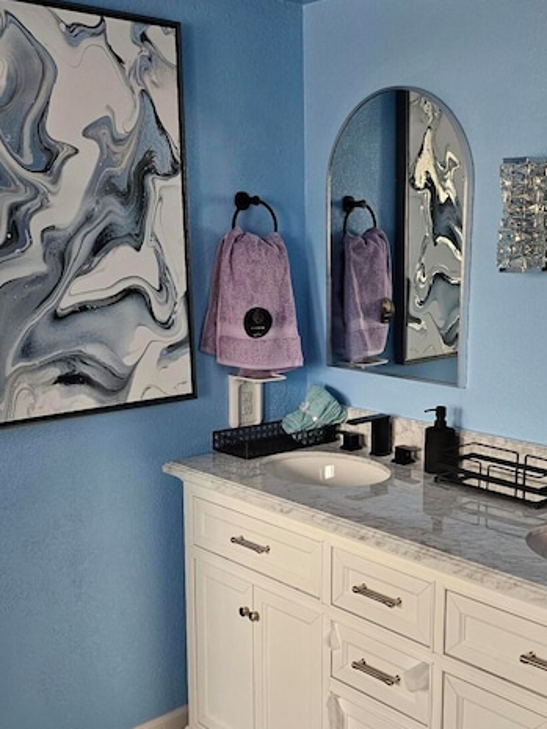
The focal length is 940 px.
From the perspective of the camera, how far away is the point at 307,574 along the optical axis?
2276 mm

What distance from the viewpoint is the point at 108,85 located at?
252 centimetres

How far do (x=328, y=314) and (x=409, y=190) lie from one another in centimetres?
49

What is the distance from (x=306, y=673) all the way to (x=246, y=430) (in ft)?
2.61

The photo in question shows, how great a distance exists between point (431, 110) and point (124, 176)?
84cm

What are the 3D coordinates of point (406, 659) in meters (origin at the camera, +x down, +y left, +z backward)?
(0.66, -0.30, -2.05)

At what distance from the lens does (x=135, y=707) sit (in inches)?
110

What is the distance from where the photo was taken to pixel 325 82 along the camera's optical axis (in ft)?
9.47

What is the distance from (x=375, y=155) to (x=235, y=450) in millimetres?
945

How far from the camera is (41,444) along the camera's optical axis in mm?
2525

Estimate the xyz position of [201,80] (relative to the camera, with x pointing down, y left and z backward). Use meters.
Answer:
(-0.80, 0.20, -2.73)

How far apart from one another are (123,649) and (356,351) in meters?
1.12

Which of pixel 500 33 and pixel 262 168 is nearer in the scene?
pixel 500 33

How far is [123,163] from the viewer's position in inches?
101

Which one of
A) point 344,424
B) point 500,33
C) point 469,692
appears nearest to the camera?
point 469,692

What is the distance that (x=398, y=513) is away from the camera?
2.18m

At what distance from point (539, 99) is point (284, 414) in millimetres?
1259

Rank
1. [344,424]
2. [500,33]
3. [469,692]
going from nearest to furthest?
[469,692] < [500,33] < [344,424]

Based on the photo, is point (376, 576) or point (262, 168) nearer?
point (376, 576)

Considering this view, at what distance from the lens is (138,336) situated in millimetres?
2652

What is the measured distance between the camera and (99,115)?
2509mm

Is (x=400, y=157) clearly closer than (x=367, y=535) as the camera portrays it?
No

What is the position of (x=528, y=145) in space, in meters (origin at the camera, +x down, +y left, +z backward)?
(-0.55, -0.64, -2.34)
